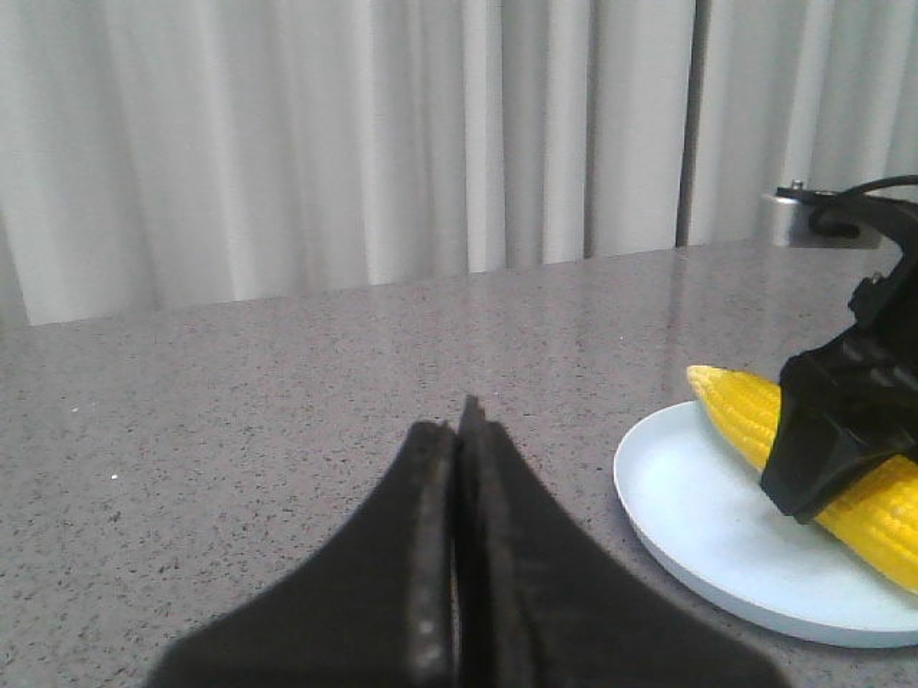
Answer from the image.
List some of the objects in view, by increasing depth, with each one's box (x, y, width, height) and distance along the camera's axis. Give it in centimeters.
white plate: [614, 403, 304, 245]; 38.4 cm
white curtain: [0, 0, 918, 327]; 65.4 cm

